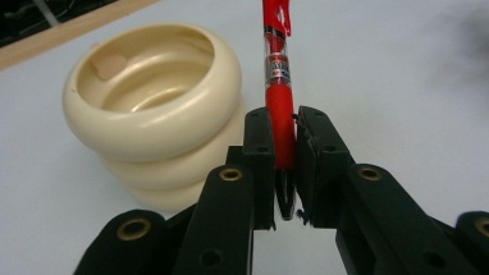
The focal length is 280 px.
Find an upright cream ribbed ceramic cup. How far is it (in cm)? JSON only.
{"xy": [152, 110], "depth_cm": 13.6}
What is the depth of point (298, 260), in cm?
17.9
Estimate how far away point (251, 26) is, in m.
0.351
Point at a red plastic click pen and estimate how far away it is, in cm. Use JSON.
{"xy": [277, 76], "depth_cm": 11.0}
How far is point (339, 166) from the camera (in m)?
0.076
